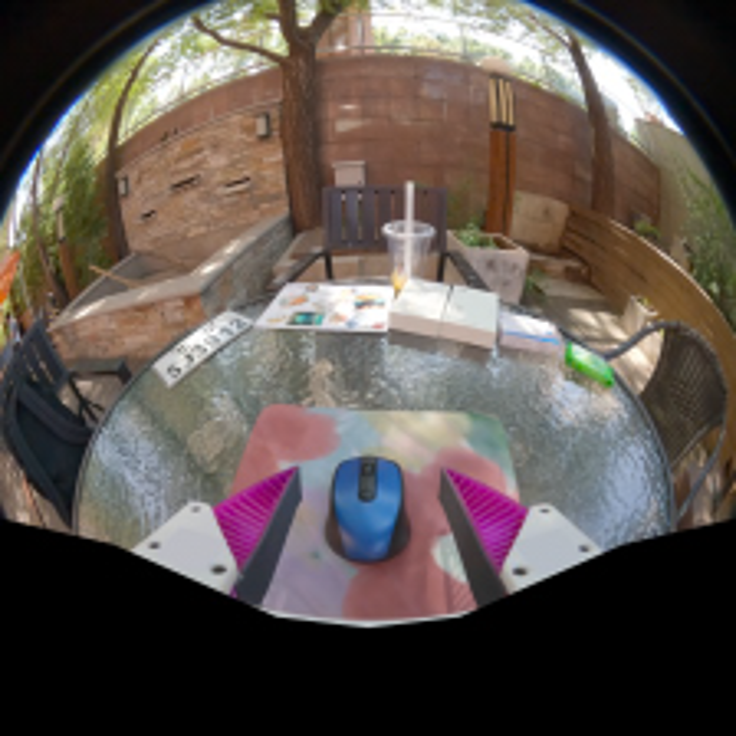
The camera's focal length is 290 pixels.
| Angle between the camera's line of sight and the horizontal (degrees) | 42° |
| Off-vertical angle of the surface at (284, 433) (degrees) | 89° |
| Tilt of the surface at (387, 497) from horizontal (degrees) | 10° |
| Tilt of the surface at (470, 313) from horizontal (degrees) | 2° |
